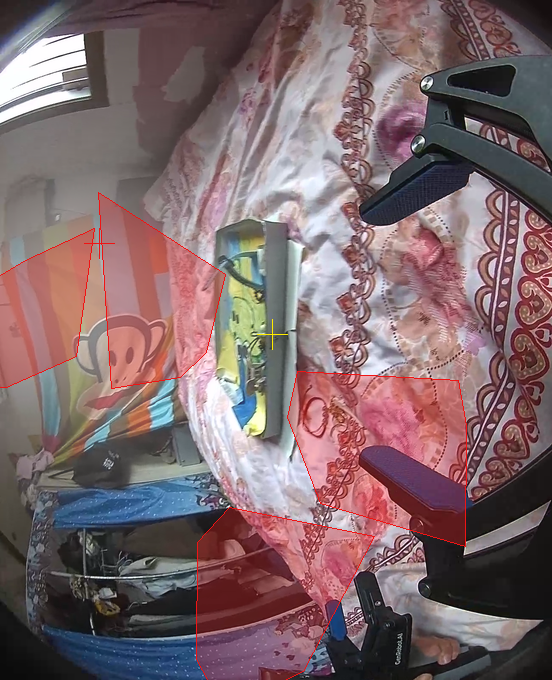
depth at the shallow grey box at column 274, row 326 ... 36.4 cm
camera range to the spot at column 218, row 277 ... 54.6 cm
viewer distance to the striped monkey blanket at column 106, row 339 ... 139.0 cm
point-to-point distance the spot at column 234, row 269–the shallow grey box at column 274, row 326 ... 9.7 cm
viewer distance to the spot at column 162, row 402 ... 132.2 cm
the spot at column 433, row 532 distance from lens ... 5.2 cm
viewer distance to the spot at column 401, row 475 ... 7.9 cm
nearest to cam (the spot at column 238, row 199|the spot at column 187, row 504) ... the spot at column 238, row 199
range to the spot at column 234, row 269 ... 34.1 cm
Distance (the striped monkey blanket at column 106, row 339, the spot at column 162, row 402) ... 58.6 cm
